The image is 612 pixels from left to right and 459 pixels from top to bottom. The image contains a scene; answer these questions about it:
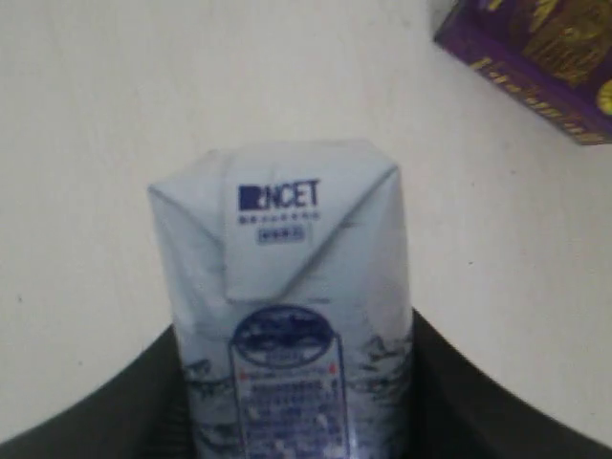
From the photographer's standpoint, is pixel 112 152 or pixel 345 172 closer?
pixel 345 172

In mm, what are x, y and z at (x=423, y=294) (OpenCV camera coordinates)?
(57, 40, 225)

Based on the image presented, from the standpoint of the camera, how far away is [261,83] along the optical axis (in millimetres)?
212

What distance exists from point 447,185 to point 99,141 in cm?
15.9

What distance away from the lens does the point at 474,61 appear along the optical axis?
201 mm

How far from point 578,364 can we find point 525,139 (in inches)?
4.41

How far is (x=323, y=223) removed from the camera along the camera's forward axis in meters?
0.075

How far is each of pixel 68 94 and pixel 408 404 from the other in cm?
19.6

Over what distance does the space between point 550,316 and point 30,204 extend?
0.248 m

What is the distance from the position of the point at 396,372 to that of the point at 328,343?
1.4 cm

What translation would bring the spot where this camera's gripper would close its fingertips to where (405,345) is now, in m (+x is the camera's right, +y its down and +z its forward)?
(0.018, -0.008, -0.037)

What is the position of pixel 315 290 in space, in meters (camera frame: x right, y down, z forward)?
(0.002, 0.013, 0.075)

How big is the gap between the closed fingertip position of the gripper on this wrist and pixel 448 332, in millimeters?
130

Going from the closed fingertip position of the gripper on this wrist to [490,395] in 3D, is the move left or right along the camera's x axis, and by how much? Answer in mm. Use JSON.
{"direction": "right", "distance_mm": 29}

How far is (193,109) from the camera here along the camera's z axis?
0.213m

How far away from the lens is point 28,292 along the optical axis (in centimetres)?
22.0

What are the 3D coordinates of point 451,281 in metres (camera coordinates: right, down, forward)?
(0.070, 0.034, 0.225)

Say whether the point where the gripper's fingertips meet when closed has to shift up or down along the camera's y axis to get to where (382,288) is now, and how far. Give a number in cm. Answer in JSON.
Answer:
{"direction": "up", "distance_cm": 1.9}

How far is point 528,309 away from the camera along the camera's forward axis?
227mm

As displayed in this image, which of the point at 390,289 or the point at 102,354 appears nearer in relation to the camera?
the point at 390,289

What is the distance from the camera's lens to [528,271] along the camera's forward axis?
0.225 meters

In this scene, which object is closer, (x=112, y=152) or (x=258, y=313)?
(x=258, y=313)

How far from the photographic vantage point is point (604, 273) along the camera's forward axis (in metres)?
0.226

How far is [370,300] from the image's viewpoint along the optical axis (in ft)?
0.253

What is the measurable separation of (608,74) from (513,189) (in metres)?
0.060
